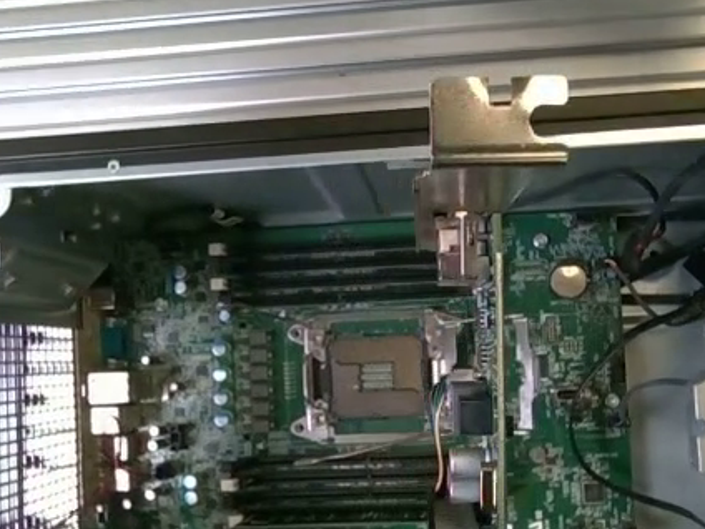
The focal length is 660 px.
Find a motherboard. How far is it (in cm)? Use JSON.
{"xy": [310, 348], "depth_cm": 38.4}
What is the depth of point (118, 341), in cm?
38.9
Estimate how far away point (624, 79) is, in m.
0.40
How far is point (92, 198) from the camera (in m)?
0.30
